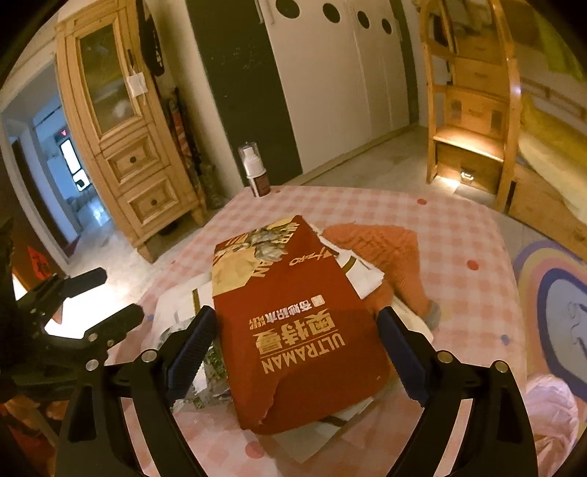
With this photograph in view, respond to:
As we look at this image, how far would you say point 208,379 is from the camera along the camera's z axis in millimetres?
102

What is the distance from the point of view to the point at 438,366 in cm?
6.1

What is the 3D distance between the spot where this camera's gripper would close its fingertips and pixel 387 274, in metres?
0.072

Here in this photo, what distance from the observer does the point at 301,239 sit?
167mm

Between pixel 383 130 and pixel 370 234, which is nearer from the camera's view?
pixel 370 234

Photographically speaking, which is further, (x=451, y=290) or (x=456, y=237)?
(x=456, y=237)

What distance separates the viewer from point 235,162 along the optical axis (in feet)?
3.307

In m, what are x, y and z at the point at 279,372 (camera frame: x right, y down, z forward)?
(-0.008, 0.055, 0.090)

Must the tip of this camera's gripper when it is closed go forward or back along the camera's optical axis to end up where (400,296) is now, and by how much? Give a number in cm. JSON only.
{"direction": "forward", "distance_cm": 2.3}

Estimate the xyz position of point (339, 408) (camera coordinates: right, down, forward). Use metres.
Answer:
(0.020, 0.073, 0.085)

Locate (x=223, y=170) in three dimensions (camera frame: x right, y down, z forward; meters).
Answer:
(-0.408, -0.442, 1.161)

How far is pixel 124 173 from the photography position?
2.583ft

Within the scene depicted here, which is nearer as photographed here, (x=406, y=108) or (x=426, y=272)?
(x=426, y=272)

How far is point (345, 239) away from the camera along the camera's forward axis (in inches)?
6.87

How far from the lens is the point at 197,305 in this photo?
5.23 inches

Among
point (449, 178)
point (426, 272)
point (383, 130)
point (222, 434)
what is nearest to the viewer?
point (222, 434)

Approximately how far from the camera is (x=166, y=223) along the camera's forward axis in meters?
1.041

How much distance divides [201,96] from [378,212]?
3.453 feet

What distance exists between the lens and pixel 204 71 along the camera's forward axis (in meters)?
0.682

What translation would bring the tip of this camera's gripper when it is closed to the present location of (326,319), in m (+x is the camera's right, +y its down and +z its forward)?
(0.014, -0.002, -0.022)

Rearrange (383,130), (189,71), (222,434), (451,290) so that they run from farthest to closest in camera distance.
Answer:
(383,130)
(189,71)
(451,290)
(222,434)

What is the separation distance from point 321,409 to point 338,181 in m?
1.326

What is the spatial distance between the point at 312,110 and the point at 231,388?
1.364 m

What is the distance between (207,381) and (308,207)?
274 mm

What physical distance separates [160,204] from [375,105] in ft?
5.478

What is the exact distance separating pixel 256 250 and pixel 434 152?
1.243 meters

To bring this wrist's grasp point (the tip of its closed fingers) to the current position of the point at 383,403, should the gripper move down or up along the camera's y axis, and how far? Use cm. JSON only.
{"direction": "down", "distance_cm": 7.1}
